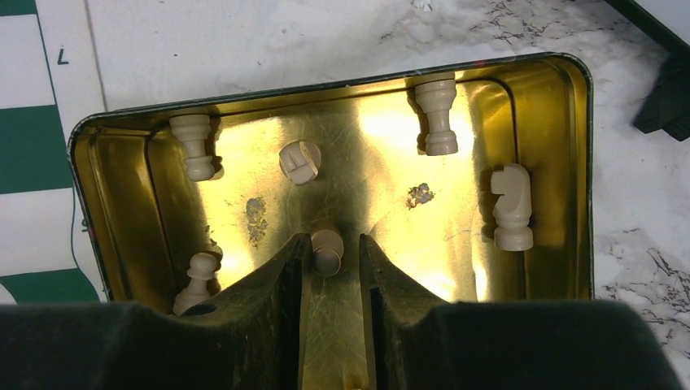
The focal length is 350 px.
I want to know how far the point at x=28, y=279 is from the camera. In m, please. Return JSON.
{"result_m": 0.162}

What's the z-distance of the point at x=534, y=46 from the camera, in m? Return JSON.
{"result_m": 0.164}

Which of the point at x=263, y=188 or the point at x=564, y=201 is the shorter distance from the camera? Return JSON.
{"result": "point at x=564, y=201"}

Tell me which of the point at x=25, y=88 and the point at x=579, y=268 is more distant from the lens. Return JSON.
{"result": "point at x=25, y=88"}

